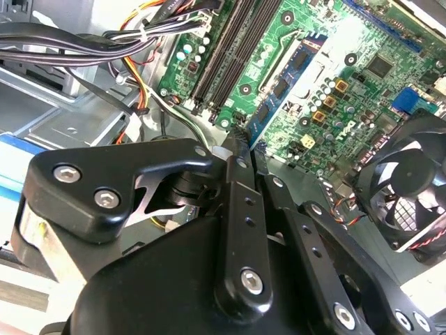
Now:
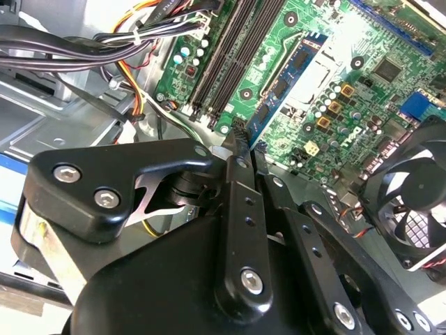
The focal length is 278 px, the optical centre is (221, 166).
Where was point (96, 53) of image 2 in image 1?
[105, 49]
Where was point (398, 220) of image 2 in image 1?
[389, 208]
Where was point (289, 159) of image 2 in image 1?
[286, 152]
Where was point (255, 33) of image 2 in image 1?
[253, 31]
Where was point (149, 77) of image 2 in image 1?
[153, 72]
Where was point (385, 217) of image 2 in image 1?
[377, 205]
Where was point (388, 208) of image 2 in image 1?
[380, 197]
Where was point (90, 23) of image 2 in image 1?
[97, 22]
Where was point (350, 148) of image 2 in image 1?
[344, 141]
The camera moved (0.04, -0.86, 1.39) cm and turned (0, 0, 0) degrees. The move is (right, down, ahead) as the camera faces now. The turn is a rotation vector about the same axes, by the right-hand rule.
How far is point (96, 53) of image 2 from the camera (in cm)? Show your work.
Same point in image 1: (105, 49)
Lens distortion: small
Corrected for the turn = (105, 49) rotated by (0, 0, 0) degrees = (105, 49)
Parallax in x = 105 - 96 = 9 px, too small to triangulate
Depth by eye ≈ 18.3 cm
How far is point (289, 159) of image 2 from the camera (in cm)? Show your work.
Same point in image 1: (286, 152)
Lens distortion: small
Corrected for the turn = (286, 152) rotated by (0, 0, 0) degrees = (286, 152)
Parallax in y = 152 - 159 = -7 px, too small to triangulate
Depth by eye ≈ 30.6 cm
